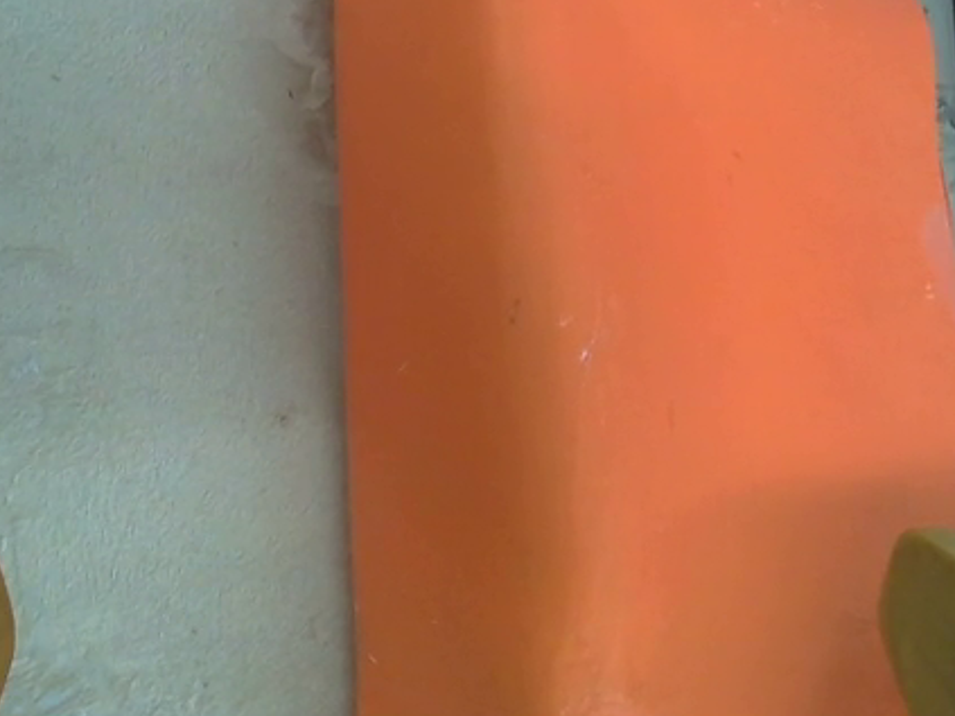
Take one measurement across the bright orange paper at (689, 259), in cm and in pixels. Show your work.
Real size ≈ 15.8 cm
Edge pixels: (346, 270), (953, 252)
Size in pixels = √((953 − 346)² + (270 − 252)²) = 607 px
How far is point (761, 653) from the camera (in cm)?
17.0
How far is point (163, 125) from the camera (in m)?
0.207
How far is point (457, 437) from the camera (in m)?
0.172
